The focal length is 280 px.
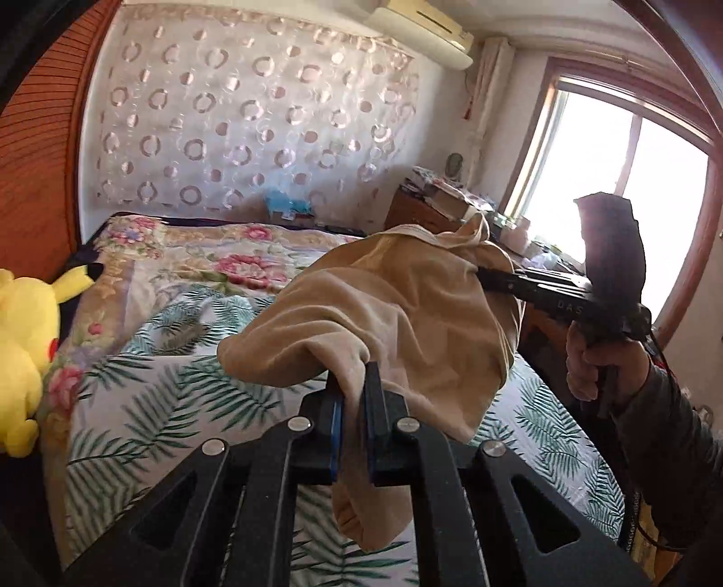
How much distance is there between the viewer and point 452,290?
0.615 feet

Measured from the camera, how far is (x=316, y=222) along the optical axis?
191.9 centimetres

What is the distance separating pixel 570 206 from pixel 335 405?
1.94m

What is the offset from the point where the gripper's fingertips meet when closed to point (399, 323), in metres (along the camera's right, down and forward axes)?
(0.027, -0.022, 0.033)

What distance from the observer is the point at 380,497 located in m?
0.10

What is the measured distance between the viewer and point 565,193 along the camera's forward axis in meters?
1.31

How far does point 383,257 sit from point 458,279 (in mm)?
56

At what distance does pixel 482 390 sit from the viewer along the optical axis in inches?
6.62

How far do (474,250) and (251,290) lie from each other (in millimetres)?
714

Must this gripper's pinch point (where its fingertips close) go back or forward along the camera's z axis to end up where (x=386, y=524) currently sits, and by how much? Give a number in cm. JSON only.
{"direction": "back", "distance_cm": 3.1}

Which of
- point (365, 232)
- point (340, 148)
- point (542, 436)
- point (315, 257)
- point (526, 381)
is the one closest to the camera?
point (542, 436)

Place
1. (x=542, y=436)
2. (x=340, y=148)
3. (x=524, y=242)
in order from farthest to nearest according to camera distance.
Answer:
(x=340, y=148) → (x=524, y=242) → (x=542, y=436)

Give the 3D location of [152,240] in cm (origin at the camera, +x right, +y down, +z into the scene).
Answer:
(-75.9, -23.4, 82.8)

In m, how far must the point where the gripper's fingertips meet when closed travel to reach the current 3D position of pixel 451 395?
0.07

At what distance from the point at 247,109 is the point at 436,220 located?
1390 millimetres

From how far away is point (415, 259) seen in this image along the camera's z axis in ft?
0.62

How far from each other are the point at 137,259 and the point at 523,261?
5.596ft

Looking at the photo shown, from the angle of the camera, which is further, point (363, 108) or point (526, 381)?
point (363, 108)

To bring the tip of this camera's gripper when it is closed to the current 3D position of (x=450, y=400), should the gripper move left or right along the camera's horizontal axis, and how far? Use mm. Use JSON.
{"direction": "right", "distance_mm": 60}

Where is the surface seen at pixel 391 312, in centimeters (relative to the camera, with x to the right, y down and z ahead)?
(2.1, 0.6, 16.1)

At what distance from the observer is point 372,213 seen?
2.04 metres

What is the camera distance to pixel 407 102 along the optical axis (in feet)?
5.25

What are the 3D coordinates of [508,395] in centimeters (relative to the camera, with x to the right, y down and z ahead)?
(22.7, 13.7, 35.1)

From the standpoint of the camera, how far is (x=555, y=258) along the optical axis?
1286mm

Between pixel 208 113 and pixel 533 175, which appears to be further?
pixel 533 175

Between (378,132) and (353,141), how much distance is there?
0.20 m

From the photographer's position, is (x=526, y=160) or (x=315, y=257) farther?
(x=526, y=160)
